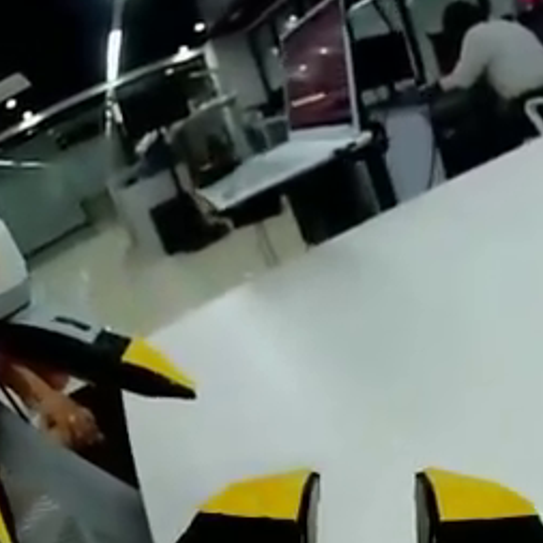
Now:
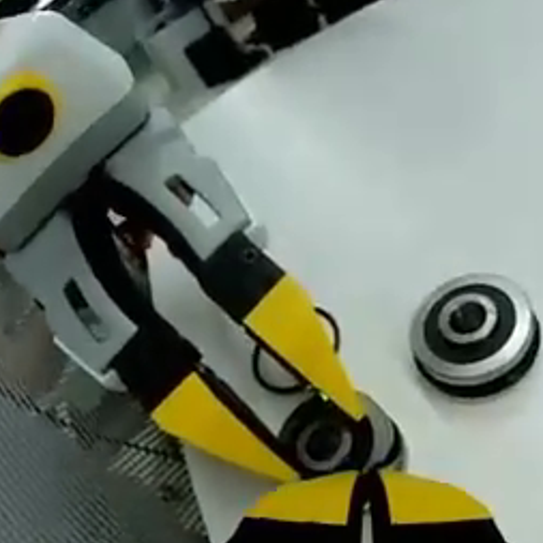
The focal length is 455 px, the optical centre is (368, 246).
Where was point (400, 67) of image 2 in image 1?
[382, 322]
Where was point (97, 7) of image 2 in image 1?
[75, 143]
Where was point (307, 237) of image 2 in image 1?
hidden
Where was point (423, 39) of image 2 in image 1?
[403, 290]
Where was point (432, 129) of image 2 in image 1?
[415, 403]
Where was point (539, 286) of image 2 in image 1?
out of view
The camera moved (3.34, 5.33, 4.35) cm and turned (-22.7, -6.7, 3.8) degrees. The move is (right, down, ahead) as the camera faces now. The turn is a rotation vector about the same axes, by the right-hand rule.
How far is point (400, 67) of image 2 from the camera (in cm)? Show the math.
Same point in image 1: (382, 322)
Lens distortion: too large to triangulate
Depth ≈ 35.8 cm
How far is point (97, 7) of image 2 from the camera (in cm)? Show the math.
Same point in image 1: (75, 143)
Lens distortion: too large to triangulate
Depth ≈ 387.3 cm
